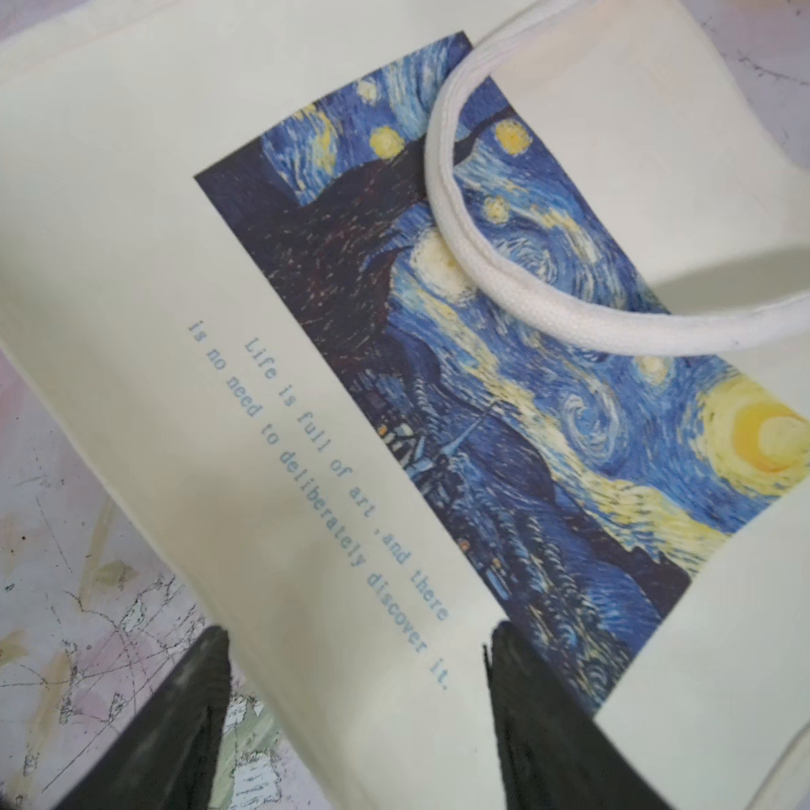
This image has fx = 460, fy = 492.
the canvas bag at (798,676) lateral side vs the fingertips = right
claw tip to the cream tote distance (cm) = 9.8
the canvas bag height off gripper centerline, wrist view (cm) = down 9.2
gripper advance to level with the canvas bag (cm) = 5.4
